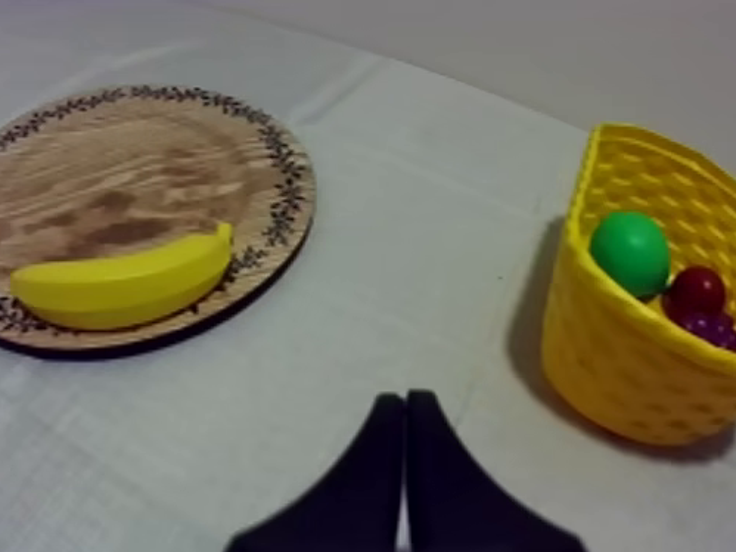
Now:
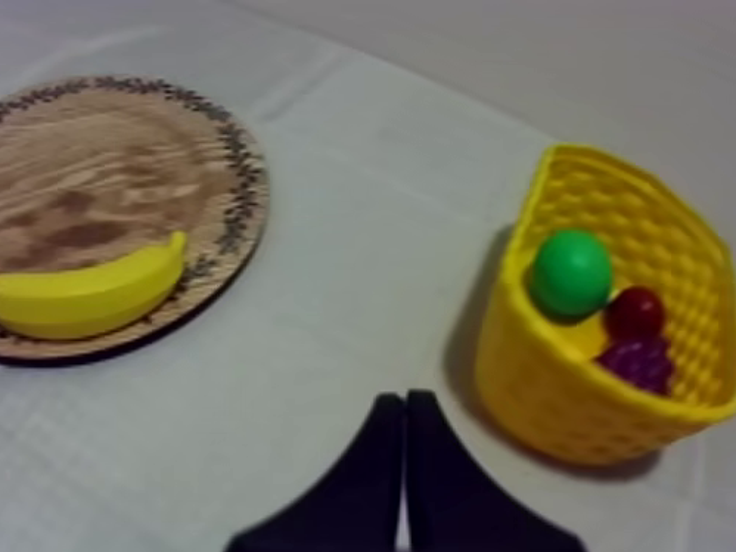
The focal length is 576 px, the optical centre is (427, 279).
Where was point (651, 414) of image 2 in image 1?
[733, 372]
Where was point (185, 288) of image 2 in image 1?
[233, 278]
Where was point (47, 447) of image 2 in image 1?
[86, 441]
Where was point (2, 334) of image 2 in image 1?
[39, 326]
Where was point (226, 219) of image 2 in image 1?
[273, 212]
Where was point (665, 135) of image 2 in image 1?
[704, 125]
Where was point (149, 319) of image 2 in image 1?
[197, 308]
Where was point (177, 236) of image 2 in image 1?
[223, 227]
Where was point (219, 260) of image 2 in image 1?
[267, 251]
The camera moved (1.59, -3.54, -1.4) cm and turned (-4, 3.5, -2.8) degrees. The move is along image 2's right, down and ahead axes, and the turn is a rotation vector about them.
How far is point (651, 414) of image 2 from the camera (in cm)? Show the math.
In image 1: (733, 372)
Lens distortion: too large to triangulate
Estimated depth ≈ 27.7 cm
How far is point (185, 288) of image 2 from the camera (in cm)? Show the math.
In image 1: (233, 278)
Lens distortion: too large to triangulate
Estimated depth ≈ 33.6 cm
